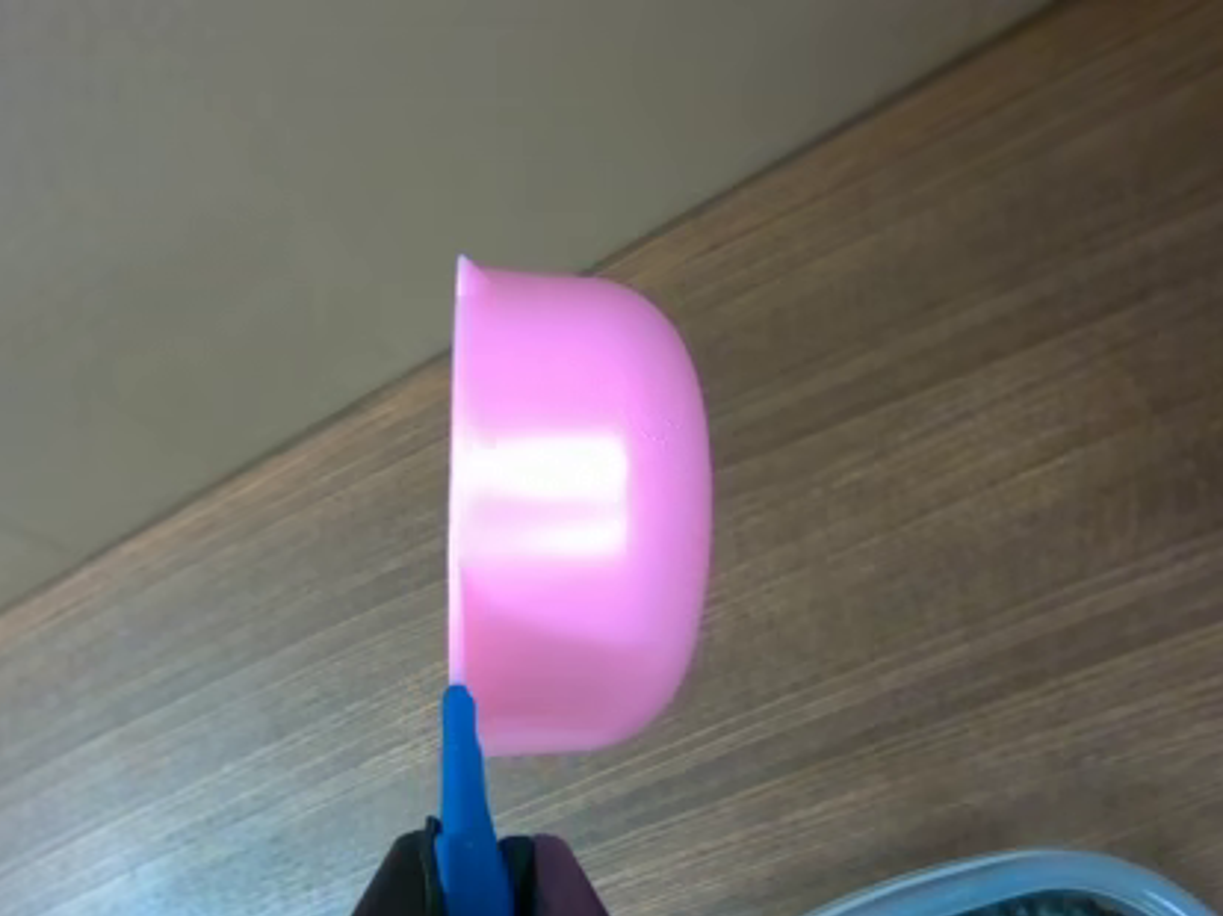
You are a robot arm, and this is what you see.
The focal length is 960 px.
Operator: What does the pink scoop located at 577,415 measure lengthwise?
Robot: 6.0 centimetres
